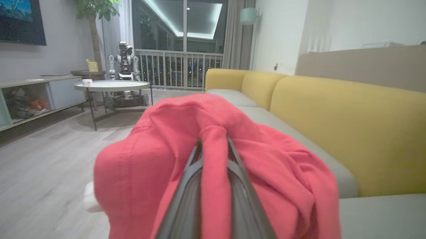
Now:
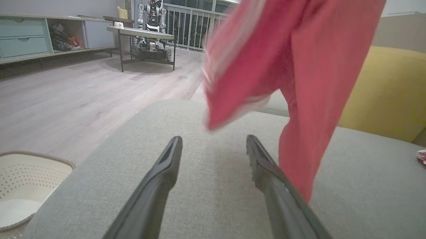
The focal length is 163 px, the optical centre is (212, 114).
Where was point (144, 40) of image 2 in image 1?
[118, 91]
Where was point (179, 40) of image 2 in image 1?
[155, 81]
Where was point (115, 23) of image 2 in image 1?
[84, 80]
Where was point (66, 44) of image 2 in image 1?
[29, 109]
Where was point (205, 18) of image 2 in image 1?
[178, 58]
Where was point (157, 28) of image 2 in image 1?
[131, 76]
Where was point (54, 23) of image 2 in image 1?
[13, 88]
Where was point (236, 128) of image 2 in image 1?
out of view
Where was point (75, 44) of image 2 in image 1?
[39, 108]
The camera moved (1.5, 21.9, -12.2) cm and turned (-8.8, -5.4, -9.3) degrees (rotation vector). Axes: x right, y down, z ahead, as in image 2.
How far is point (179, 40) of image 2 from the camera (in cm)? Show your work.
Match in image 1: (155, 81)
Lens distortion: small
Corrected for the turn = (155, 81) rotated by (8.8, 5.4, 9.3) degrees = (178, 47)
Disparity in y = 47 − 40 = 7 px, too small to triangulate
Depth by eye ≈ 339.0 cm
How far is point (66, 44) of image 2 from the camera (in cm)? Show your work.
Match in image 1: (29, 109)
Lens distortion: too large to triangulate
Depth by eye ≈ 170.8 cm
